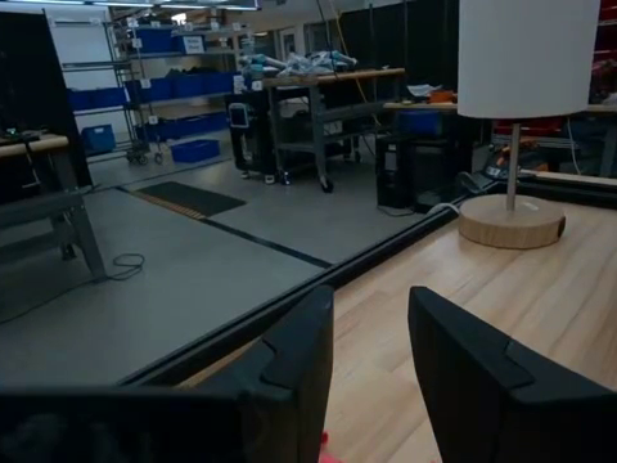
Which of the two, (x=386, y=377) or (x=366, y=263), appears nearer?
(x=386, y=377)

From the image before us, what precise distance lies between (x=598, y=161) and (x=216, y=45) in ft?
14.472

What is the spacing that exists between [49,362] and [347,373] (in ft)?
6.278

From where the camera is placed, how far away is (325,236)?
2.831m

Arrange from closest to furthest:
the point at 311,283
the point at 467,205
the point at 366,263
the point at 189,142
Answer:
the point at 311,283
the point at 366,263
the point at 467,205
the point at 189,142

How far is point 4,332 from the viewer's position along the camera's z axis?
2101 millimetres

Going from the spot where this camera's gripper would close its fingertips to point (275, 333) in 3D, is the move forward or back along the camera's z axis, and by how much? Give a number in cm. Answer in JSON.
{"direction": "back", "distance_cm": 3.1}

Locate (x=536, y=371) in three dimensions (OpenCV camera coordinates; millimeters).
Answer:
(35, 21, 61)

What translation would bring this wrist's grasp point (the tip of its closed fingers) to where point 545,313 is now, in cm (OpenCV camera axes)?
(21.6, 6.1, 28.5)

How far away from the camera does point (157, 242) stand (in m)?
3.041

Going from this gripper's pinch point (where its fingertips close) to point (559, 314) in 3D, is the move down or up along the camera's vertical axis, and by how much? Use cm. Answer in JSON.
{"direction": "down", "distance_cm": 6.1}

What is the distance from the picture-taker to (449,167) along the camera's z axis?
297.9 cm

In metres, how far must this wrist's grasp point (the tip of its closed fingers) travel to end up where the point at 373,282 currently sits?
0.390

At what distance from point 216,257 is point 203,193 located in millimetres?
1604

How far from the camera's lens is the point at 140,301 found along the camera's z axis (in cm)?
224.4

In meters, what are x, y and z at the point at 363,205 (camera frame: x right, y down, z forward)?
(0.448, -0.214, 3.371)

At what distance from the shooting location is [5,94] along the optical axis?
2.544 m

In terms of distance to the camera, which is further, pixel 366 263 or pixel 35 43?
pixel 35 43

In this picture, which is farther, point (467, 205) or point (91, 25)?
point (91, 25)

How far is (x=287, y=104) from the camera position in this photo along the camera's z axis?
394.5 centimetres

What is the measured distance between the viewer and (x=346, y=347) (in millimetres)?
382

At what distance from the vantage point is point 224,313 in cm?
203.8

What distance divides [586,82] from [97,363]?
192.1 centimetres

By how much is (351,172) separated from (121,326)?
9.490 ft

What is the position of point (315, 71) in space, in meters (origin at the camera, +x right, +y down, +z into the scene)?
(0.068, -1.414, 3.691)

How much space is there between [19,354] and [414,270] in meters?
2.043

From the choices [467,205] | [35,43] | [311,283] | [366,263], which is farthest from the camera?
[35,43]
